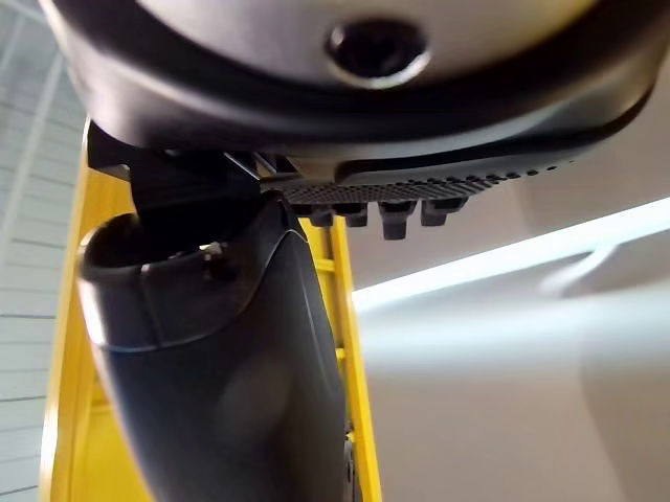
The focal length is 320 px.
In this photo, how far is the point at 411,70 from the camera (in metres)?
0.045

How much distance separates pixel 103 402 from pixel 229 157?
194 millimetres

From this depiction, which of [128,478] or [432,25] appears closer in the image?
[432,25]

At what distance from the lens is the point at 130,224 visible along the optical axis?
63 mm

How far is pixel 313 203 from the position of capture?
0.312 feet

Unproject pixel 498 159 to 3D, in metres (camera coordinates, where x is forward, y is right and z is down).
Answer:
(0.060, 0.030, -0.019)

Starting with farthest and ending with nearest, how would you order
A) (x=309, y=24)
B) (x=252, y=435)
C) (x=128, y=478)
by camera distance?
(x=128, y=478) > (x=252, y=435) > (x=309, y=24)

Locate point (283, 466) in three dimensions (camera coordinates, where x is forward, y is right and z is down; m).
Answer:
(0.064, -0.012, 0.043)

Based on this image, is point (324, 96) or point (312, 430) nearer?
point (324, 96)

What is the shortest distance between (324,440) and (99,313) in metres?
0.054

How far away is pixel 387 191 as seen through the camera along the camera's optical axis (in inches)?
3.29

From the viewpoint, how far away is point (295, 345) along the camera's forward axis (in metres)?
0.065

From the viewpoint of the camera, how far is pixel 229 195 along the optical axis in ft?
0.197

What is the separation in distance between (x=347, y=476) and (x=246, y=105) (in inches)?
3.81

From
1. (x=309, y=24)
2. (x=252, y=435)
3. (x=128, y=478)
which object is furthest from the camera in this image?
(x=128, y=478)

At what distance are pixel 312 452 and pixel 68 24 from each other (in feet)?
0.281

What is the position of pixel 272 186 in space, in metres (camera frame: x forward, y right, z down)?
(0.076, -0.016, -0.017)

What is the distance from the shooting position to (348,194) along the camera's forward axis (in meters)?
0.083

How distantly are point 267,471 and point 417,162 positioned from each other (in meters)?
0.069

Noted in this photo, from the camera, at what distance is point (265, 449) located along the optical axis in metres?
0.062

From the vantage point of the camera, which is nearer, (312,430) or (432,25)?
(432,25)

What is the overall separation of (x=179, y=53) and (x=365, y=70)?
0.025m

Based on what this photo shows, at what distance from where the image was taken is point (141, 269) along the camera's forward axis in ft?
0.163
